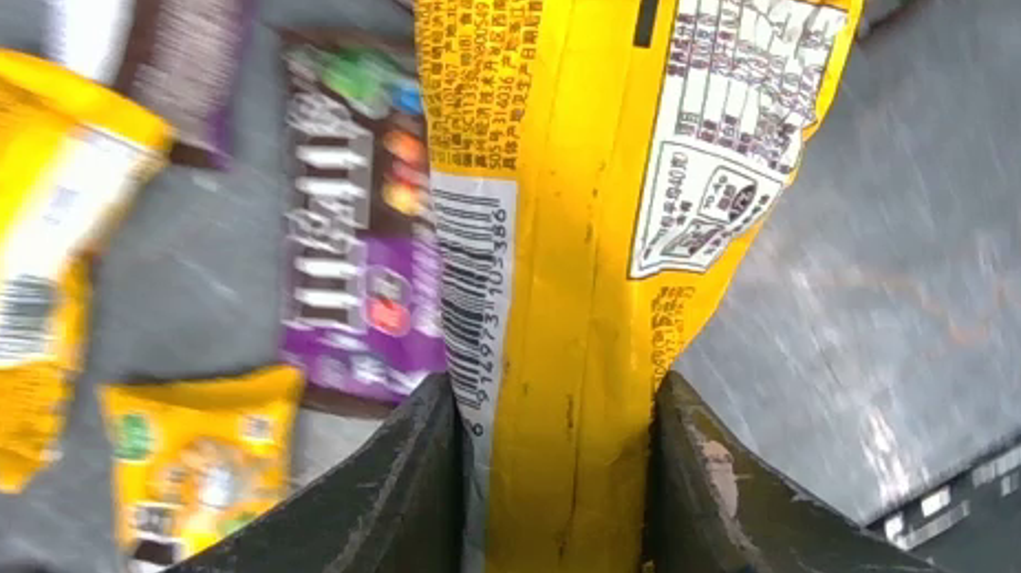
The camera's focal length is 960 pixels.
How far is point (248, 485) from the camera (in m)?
0.291
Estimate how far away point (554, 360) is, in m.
0.124
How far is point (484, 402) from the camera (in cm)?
12.6
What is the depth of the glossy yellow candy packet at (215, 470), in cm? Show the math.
True span ≈ 5.6 cm
Opposite edges: (114, 483), (287, 462)
Span in the image = √((287 - 114)² + (483 - 462)²) = 174 px
Depth = focal length · true span / span in the image = 960 · 5.6 / 174 = 30.9 cm
